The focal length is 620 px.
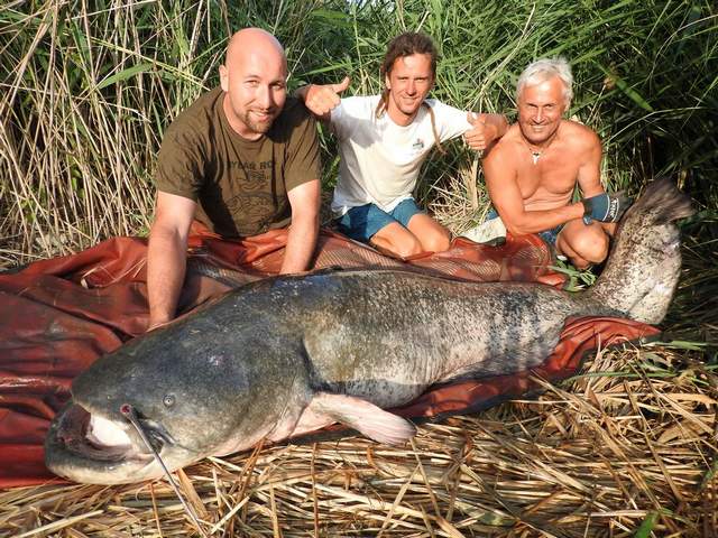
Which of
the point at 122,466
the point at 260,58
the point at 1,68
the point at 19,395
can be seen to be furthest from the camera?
the point at 1,68

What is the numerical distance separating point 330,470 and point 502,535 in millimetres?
587

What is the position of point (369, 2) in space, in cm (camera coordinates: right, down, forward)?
(8, -209, 489)

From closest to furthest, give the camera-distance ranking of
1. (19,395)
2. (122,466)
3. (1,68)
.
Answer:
(122,466) → (19,395) → (1,68)

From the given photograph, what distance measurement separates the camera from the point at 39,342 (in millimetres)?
2779

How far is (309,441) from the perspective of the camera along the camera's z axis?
7.19 ft

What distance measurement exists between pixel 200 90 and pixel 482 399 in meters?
2.70

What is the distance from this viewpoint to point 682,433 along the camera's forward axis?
89.9 inches

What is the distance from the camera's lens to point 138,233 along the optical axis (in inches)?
155

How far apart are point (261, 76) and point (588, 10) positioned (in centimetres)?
248

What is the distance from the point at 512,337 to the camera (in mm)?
2826

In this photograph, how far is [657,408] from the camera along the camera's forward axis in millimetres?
2406

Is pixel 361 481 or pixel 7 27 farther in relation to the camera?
pixel 7 27

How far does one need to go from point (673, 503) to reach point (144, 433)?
162cm

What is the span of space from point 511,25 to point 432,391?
3.24 m

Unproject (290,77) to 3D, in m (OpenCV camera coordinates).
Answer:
(-0.49, -1.35, 4.38)

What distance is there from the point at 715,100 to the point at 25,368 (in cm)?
370

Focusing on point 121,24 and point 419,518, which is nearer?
point 419,518

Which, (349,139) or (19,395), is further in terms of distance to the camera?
(349,139)

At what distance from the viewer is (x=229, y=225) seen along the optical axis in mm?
3623

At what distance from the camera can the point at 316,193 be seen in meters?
3.39

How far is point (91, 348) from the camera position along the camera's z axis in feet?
9.07

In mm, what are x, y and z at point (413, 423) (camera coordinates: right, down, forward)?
(203, 575, 2324)
